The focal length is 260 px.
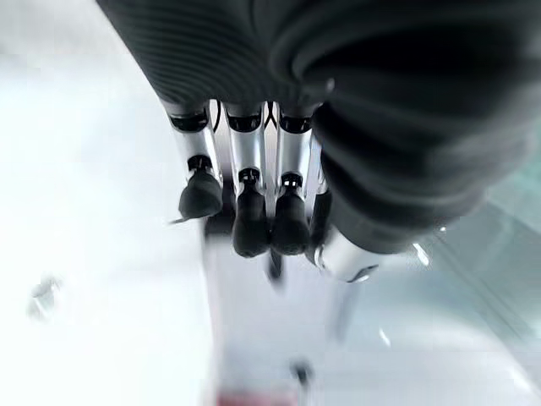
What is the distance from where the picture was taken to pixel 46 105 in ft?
0.593

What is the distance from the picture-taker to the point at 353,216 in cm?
8.6

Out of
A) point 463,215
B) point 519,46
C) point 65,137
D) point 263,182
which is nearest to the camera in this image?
point 519,46

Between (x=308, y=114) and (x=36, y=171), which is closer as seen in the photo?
(x=308, y=114)

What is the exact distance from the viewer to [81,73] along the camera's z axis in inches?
7.02

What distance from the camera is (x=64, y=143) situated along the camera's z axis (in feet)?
0.690

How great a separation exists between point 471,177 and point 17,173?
0.266 meters

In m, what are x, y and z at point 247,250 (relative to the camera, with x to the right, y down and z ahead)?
(-0.015, 0.017, 0.140)

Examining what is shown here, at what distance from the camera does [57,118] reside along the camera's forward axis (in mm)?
192

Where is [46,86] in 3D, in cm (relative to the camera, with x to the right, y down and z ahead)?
(-15.0, -8.6, 17.3)

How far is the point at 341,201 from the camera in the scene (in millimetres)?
86

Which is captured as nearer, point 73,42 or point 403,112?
point 403,112

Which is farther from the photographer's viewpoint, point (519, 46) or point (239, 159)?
point (239, 159)

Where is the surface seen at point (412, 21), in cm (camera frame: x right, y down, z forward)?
(1.9, -2.8, 3.7)

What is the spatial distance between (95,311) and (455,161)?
40.7 centimetres

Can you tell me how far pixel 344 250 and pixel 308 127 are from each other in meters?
0.060

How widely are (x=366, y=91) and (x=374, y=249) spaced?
0.064 meters

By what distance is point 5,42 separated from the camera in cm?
14.7

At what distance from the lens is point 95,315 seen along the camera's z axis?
33.6cm

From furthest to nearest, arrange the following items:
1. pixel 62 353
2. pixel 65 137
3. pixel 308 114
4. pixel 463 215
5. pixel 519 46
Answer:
pixel 62 353 → pixel 65 137 → pixel 308 114 → pixel 463 215 → pixel 519 46

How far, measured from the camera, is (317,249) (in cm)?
13.2

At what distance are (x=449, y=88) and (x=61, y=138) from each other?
25.6cm

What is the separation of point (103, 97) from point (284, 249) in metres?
0.182
